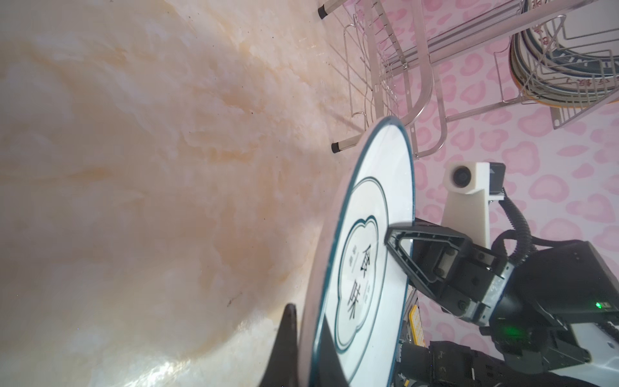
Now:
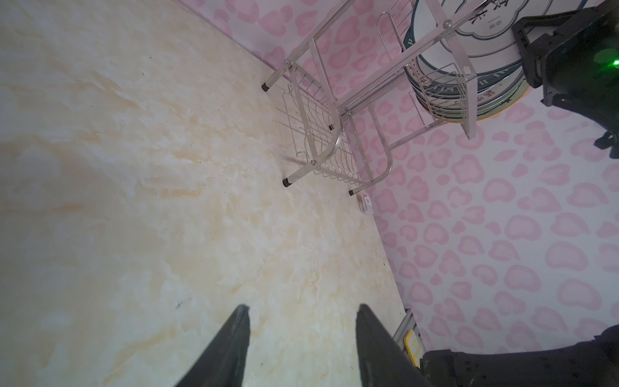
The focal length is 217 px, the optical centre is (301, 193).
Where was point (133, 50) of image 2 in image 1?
out of view
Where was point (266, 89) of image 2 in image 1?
[323, 15]
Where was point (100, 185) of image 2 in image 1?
[132, 139]
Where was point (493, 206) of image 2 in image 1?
[536, 204]
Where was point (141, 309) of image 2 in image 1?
[190, 311]
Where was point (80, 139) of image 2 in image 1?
[98, 59]
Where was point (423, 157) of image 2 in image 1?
[472, 135]
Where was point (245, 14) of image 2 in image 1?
out of view
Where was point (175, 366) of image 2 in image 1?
[227, 372]
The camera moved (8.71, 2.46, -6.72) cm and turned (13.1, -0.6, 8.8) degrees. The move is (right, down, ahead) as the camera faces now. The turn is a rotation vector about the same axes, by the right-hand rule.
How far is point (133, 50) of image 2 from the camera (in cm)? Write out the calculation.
In image 1: out of view, so can't triangulate
Depth by eye: about 29.0 cm
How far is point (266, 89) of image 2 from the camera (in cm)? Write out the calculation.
In image 1: (323, 15)
Lens distortion: small, but non-square pixels can throw off triangulation
Depth by eye: about 50.9 cm
